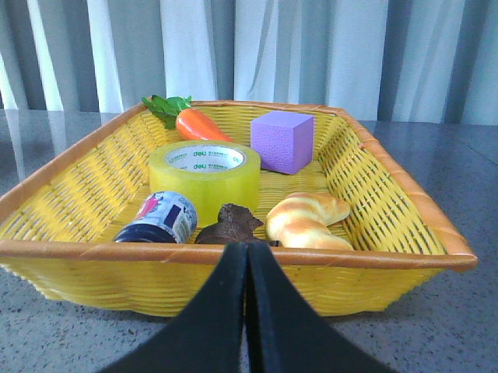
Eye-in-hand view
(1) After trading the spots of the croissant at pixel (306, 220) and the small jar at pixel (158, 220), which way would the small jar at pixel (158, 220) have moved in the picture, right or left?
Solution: Right.
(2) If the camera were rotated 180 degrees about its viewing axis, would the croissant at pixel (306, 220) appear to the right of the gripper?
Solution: No.
